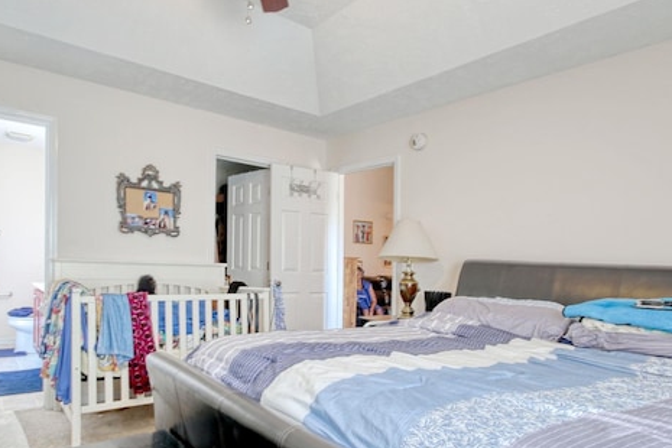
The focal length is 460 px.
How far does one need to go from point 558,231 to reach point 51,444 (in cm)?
343

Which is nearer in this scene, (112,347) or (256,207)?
(112,347)

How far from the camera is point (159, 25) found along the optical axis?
10.1 feet

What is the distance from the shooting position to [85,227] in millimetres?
3382

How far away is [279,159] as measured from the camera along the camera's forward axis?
463 cm

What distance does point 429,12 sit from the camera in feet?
10.1

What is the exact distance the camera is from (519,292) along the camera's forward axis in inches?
121

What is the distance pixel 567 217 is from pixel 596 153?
422mm

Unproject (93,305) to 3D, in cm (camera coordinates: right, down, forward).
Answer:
(-140, 47, 252)

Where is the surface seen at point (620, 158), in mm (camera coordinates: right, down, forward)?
(1708, -387, 2925)

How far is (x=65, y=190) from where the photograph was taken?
10.8 feet

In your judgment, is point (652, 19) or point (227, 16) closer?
point (652, 19)

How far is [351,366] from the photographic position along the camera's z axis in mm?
1506

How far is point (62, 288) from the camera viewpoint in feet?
8.67

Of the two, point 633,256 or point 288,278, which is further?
point 288,278

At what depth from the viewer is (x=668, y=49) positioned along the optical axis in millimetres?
2815

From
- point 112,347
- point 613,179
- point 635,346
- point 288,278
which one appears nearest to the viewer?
point 635,346

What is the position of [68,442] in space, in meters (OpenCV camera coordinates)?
(-1.57, 1.29, 2.50)

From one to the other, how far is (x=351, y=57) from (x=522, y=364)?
2701 millimetres

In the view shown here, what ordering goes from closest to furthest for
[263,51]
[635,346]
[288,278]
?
[635,346] < [263,51] < [288,278]

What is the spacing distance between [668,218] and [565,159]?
0.69 meters

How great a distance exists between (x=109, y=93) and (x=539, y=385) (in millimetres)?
3546

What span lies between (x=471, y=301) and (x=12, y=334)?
5404 millimetres
